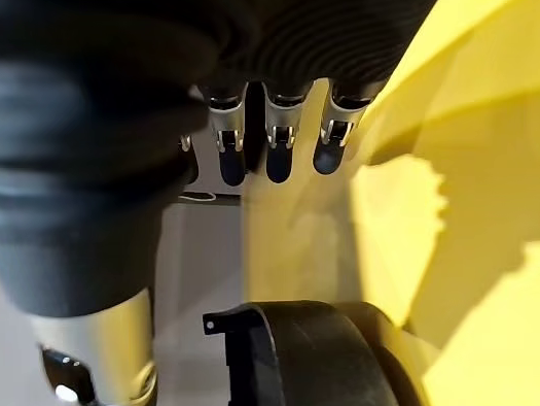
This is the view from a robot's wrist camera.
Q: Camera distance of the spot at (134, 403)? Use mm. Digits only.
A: 81
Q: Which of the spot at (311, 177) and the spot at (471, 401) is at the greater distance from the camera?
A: spot at (311, 177)
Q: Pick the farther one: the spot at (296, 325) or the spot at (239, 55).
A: spot at (296, 325)
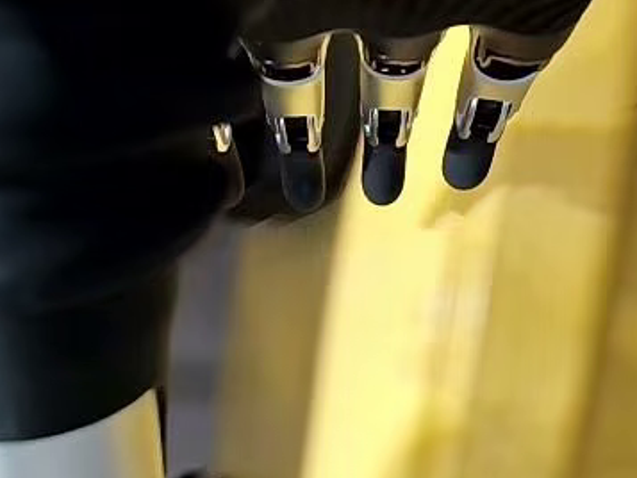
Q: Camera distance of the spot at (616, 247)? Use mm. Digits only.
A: 175
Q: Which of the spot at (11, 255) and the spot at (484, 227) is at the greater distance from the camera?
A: spot at (484, 227)
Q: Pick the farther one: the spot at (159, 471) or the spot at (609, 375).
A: spot at (609, 375)
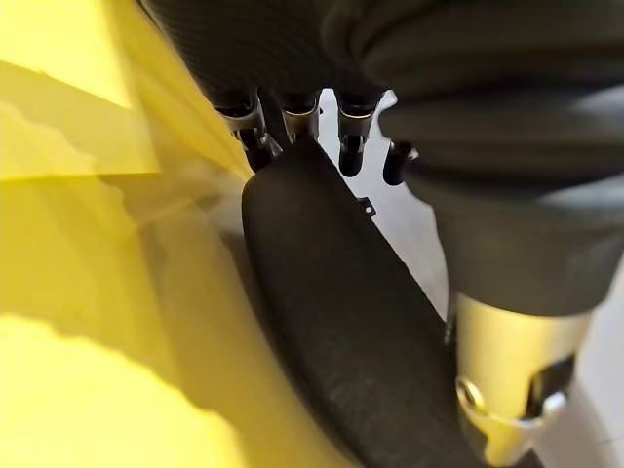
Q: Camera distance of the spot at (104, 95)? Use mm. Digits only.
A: 114
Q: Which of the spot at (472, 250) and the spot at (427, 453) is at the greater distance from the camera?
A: spot at (427, 453)
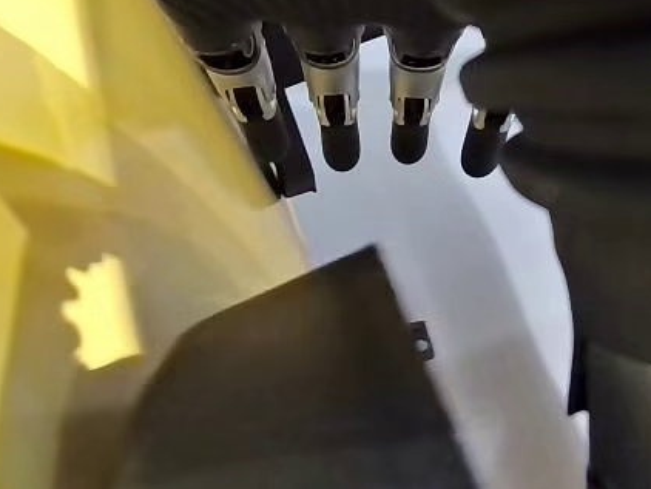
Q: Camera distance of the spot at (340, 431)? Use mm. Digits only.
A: 98
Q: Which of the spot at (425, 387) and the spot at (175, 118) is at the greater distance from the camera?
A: spot at (175, 118)
